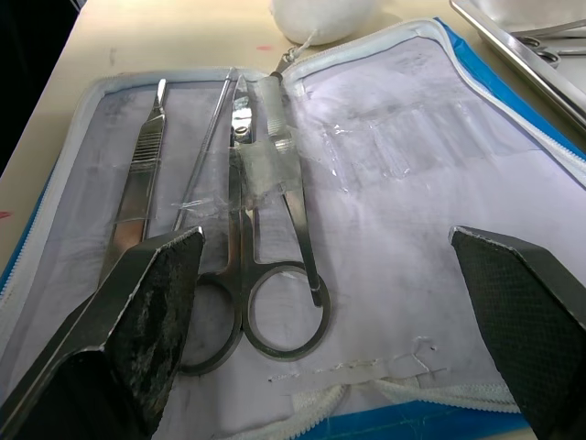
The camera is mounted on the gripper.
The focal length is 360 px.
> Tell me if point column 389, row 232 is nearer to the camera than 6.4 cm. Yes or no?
No.
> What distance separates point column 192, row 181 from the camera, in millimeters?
125 mm.
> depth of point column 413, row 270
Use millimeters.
99 mm.
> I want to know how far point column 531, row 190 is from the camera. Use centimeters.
11.2 cm.
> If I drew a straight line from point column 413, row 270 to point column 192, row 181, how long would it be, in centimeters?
7.8 cm.
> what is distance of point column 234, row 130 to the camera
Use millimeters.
141 mm.
